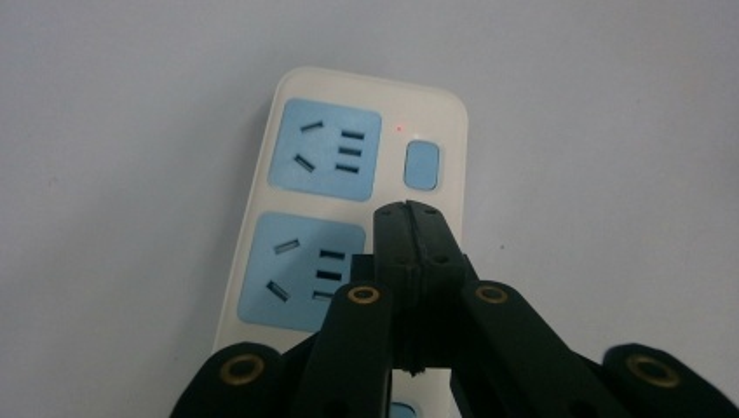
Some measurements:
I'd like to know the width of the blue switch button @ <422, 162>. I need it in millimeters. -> 12 mm
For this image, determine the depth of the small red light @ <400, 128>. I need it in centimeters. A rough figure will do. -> 13 cm
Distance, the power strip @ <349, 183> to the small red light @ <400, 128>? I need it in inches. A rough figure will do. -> 1 in
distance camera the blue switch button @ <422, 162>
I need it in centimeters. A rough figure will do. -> 13 cm
